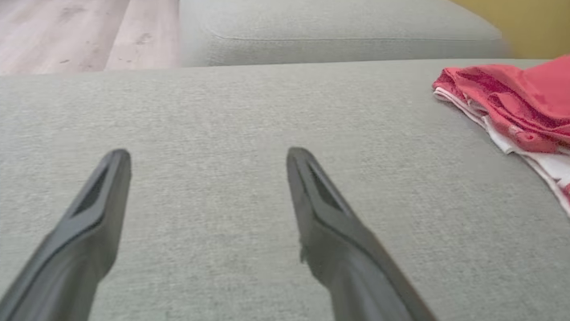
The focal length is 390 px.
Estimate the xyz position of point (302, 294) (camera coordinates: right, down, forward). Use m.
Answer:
(0.007, 0.059, 0.182)

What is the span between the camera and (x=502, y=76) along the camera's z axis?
0.970ft

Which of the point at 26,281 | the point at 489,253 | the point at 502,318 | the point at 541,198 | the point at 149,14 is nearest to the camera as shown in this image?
the point at 26,281

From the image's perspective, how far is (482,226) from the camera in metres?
0.232

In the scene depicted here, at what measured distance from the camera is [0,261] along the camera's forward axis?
6.55 inches

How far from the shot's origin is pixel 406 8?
0.717 meters

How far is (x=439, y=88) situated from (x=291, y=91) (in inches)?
4.72

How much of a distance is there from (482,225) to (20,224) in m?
0.244

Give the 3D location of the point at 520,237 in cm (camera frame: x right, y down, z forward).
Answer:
(11.9, 3.9, 22.9)

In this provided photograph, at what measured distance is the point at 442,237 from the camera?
0.723ft

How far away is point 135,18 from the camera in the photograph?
166.7 cm

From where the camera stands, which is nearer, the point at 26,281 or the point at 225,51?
the point at 26,281

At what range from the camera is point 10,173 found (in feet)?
0.701

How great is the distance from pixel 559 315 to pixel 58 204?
245 mm

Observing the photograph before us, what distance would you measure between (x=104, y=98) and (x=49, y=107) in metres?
0.045

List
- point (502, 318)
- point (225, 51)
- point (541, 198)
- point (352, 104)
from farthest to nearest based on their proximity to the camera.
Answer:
point (225, 51) > point (352, 104) > point (541, 198) > point (502, 318)

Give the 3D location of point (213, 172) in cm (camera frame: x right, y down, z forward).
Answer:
(-4.3, 0.7, 23.6)

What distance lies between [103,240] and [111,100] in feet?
0.841

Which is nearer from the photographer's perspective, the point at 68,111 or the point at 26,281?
the point at 26,281

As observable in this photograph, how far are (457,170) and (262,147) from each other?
12.1cm

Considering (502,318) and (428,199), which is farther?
(428,199)

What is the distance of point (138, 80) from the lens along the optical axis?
0.347 meters

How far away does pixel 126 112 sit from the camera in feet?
0.942
